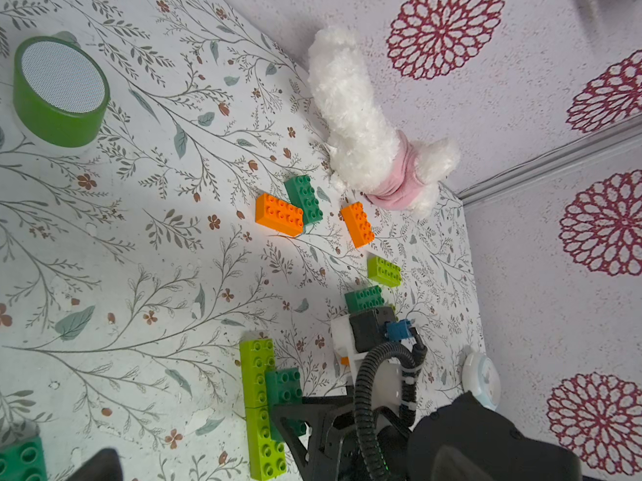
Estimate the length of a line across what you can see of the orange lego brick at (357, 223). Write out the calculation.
Real span ≈ 6.2 cm
Edges: (350, 205), (365, 244)
Span in pixels = √((365 − 350)² + (244 − 205)²) = 42 px
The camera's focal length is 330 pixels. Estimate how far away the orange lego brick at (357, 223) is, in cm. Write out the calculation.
Depth = focal length × real span ÷ span in pixels = 330 × 6.2 ÷ 42 = 48.7 cm
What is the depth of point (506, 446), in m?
0.147
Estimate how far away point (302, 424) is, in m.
0.307
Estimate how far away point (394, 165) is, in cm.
48.2
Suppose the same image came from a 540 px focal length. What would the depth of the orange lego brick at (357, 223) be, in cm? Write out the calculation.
Depth = focal length × real span ÷ span in pixels = 540 × 6.2 ÷ 42 = 79.7 cm
